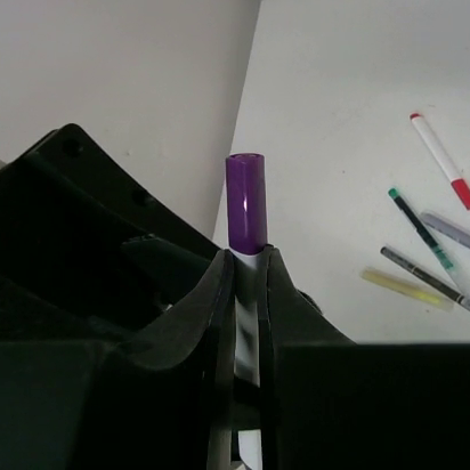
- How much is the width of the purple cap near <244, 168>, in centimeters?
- 1.1 cm
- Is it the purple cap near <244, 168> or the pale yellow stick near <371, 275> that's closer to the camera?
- the purple cap
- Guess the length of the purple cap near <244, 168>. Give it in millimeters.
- 29 mm
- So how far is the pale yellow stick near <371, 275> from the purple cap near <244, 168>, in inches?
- 17.0 in
